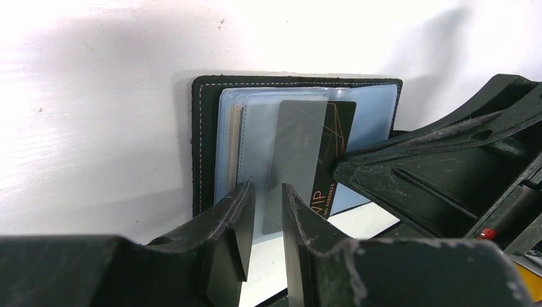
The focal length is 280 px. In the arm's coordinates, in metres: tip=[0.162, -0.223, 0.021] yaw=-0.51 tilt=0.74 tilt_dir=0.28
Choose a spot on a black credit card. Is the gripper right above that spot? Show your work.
Black credit card: at (313, 121)
Going straight down, the gripper lands at: (258, 181)
Offset right in the image ~ 0.036 m
Offset up in the image ~ 0.030 m
Image right, in the arm's axes = (cos(yaw), sin(yaw)) = (cos(-0.51), sin(-0.51)) = (0.873, -0.488)
Image up, in the arm's axes = (-sin(yaw), cos(yaw)) = (0.488, 0.873)
Move = offset right * image right + offset up * image up = 0.036 * (0.873, -0.488) + 0.030 * (0.488, 0.873) = (0.046, 0.009) m
New position = tip + move = (0.162, -0.223) + (0.046, 0.009) = (0.208, -0.214) m
Distance to move = sqrt(0.046**2 + 0.009**2) = 0.047 m
Lined up (within 0.02 m)? 0.047 >= 0.02, so no
